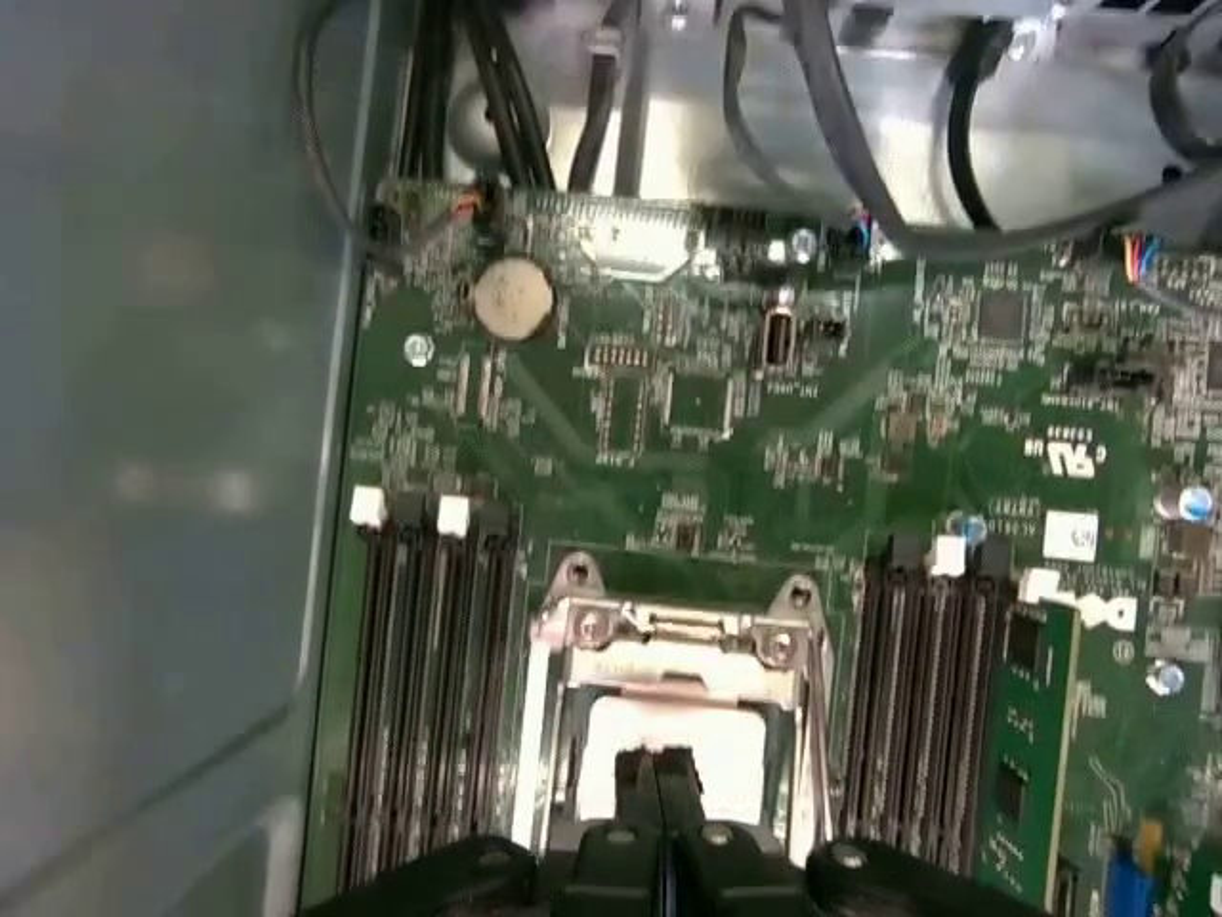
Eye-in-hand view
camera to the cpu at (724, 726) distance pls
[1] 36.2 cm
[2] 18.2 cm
2

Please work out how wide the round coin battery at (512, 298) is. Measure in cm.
2.0 cm

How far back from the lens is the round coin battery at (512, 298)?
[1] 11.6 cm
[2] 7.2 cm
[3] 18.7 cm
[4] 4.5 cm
3

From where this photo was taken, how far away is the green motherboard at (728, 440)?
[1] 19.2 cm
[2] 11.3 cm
1

